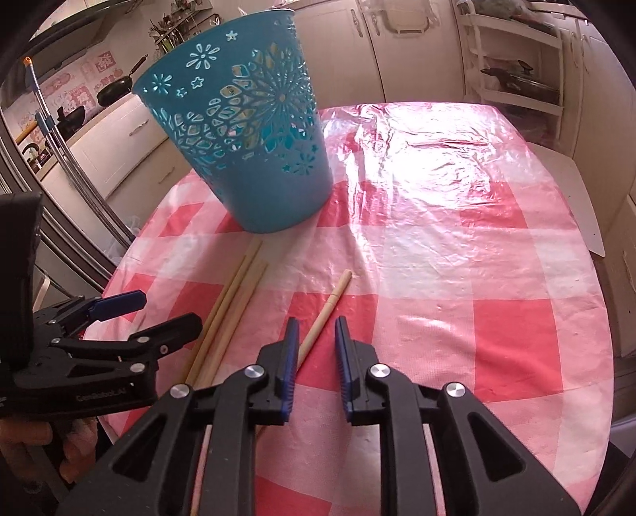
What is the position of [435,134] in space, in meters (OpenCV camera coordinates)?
(0.140, -0.158, 0.237)

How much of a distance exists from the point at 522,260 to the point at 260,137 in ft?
0.634

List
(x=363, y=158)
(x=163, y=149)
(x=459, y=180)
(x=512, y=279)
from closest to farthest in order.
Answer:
(x=512, y=279) < (x=459, y=180) < (x=363, y=158) < (x=163, y=149)

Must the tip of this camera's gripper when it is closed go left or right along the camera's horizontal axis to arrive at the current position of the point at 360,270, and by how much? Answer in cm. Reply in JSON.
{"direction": "right", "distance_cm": 2.7}

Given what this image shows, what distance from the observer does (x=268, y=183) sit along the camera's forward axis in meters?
0.170

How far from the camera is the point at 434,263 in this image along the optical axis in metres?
0.146

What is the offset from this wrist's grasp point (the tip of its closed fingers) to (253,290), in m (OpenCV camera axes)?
(-0.049, -0.019, 0.046)

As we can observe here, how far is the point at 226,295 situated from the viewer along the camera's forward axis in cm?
17.6

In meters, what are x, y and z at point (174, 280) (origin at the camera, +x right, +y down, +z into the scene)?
(-0.144, 0.014, 0.215)

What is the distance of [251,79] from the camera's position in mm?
109

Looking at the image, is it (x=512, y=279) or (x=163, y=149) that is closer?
(x=512, y=279)

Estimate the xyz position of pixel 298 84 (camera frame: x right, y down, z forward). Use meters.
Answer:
(-0.013, -0.124, 0.133)

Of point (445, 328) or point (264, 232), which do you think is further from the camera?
point (264, 232)

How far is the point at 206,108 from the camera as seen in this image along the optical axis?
0.113 metres

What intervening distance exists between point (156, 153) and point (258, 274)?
4.684 ft

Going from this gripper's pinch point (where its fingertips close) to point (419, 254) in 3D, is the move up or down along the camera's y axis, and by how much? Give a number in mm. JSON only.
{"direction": "up", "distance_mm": 44}

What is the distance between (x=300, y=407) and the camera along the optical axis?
116 millimetres

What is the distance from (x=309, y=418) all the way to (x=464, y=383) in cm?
8.3

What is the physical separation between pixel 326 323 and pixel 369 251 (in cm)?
5.9

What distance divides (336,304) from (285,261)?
57 millimetres

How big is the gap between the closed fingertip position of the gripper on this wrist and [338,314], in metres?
0.021

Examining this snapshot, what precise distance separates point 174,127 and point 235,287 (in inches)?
5.03

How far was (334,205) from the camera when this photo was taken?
20.8 cm

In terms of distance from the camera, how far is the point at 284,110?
13.6 centimetres

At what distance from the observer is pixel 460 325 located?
0.116 meters

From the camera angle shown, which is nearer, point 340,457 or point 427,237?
point 340,457

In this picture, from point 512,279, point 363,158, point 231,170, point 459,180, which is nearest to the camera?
point 512,279
